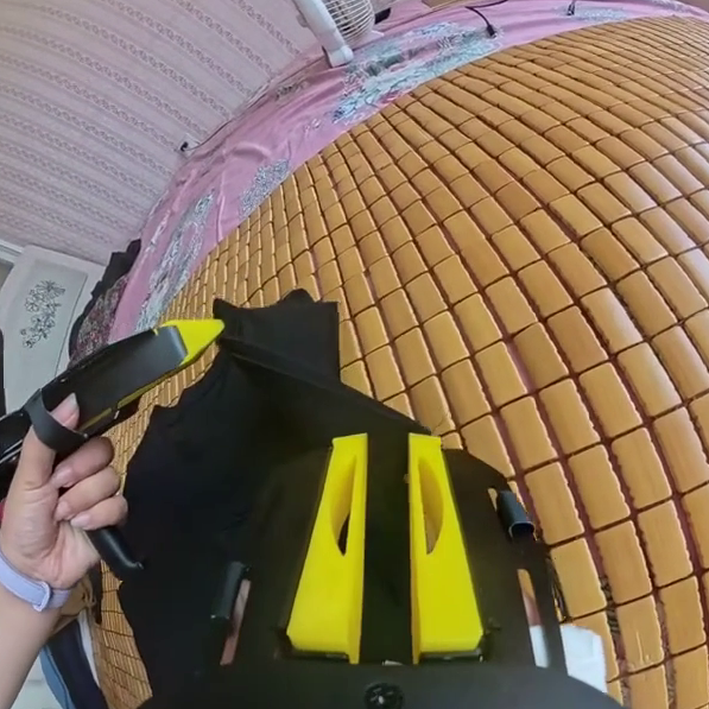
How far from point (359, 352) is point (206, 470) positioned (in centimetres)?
20.1

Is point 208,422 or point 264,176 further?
point 264,176

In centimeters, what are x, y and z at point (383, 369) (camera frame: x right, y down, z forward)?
(1.9, 1.0, 22.8)

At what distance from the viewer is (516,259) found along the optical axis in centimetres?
20.0

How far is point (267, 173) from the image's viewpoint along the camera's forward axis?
1.754ft

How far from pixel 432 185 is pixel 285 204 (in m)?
0.224

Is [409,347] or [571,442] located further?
[409,347]

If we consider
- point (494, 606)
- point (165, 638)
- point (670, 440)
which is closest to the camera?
point (494, 606)

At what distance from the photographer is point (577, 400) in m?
0.146

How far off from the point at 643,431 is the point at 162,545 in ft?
1.509

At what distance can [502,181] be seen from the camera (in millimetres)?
233

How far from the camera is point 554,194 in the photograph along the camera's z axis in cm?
20.2

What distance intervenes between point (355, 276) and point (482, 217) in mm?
111

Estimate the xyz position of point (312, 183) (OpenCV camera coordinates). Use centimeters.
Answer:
(-5.4, -21.8, 40.5)

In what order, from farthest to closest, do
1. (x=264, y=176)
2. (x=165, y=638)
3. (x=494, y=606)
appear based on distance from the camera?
(x=264, y=176) > (x=165, y=638) > (x=494, y=606)

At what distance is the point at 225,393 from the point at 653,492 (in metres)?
0.351

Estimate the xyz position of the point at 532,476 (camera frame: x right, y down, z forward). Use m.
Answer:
(0.090, 0.058, 0.144)

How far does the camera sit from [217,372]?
1.152 ft

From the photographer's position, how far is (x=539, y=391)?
0.161 metres

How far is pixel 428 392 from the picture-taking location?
201mm

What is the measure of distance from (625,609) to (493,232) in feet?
0.783

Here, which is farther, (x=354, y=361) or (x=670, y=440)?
(x=354, y=361)

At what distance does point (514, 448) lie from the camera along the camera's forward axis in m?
0.156
